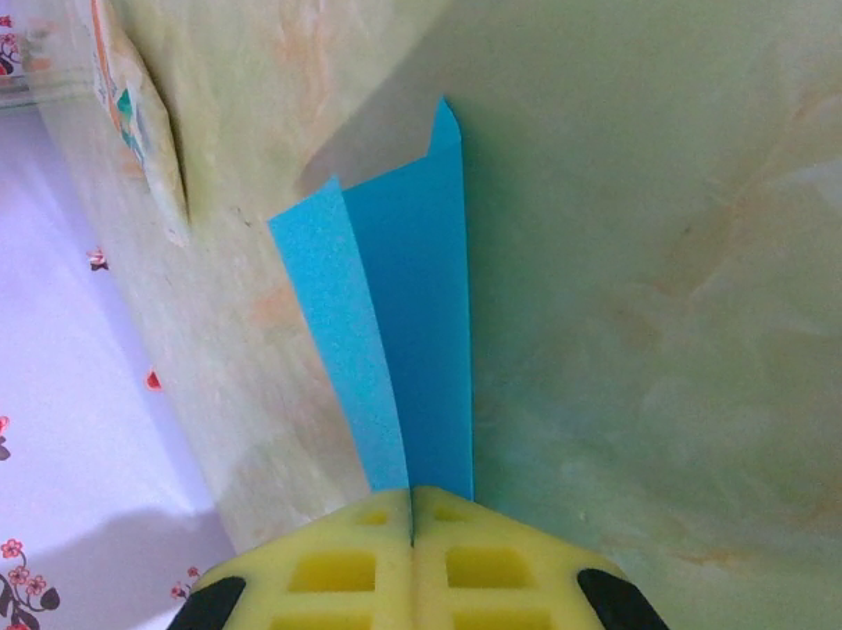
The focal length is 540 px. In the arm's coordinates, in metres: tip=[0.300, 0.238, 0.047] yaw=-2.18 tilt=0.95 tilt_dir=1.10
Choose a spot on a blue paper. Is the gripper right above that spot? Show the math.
Blue paper: pixel (374, 253)
Where the gripper would land: (547, 427)
Gap right in the image: about -0.031 m
Gap up in the image: about 0.033 m
Image right, in the arm's axes = (cos(yaw), sin(yaw)) = (cos(-2.18), sin(-2.18)) = (-0.572, -0.820)
Image up, in the arm's axes = (-sin(yaw), cos(yaw)) = (0.820, -0.572)
Move = gap right * image right + gap up * image up = -0.031 * (-0.572, -0.820) + 0.033 * (0.820, -0.572) = (0.045, 0.007) m
Target = tip + move = (0.300, 0.238) + (0.045, 0.007) = (0.345, 0.245) m
Length of the move = sqrt(0.045^2 + 0.007^2) = 0.046 m
Lined up (within 0.02 m)? 0.046 >= 0.02, so no
